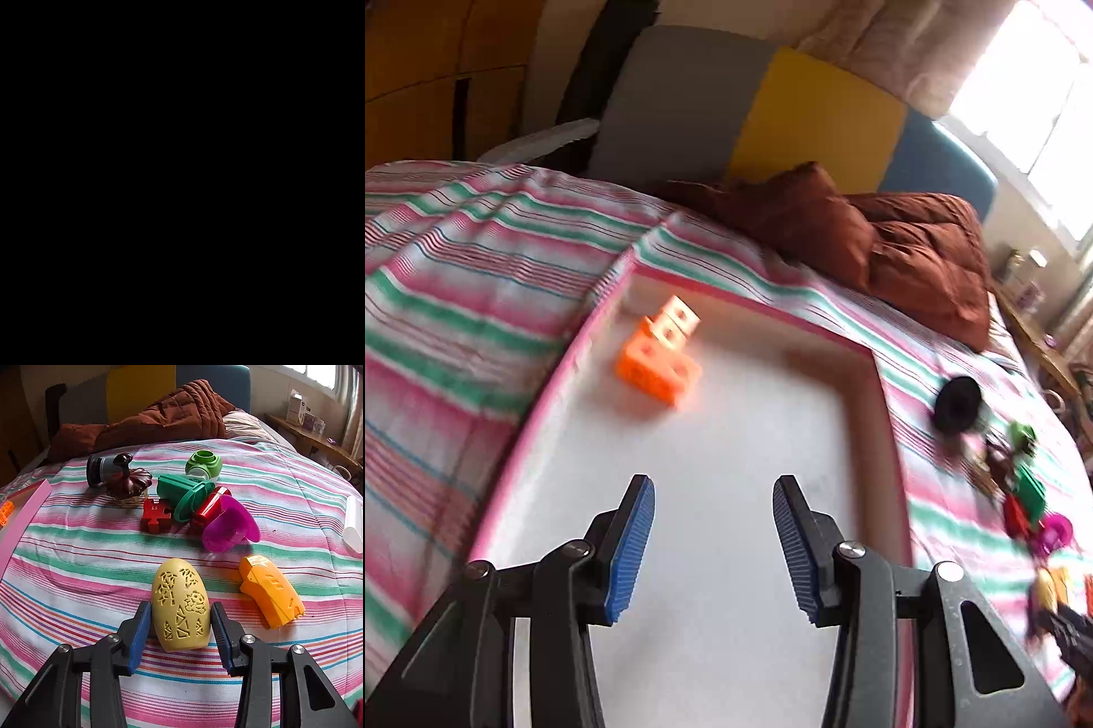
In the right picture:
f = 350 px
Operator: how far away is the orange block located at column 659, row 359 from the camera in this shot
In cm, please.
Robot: around 17.9 cm
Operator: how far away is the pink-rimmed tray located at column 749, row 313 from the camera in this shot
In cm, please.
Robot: around 23.5 cm
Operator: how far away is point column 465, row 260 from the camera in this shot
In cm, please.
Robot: around 21.7 cm
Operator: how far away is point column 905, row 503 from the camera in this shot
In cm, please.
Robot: around 15.8 cm
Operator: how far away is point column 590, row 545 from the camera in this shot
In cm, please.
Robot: around 7.4 cm
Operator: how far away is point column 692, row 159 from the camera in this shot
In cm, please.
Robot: around 78.2 cm
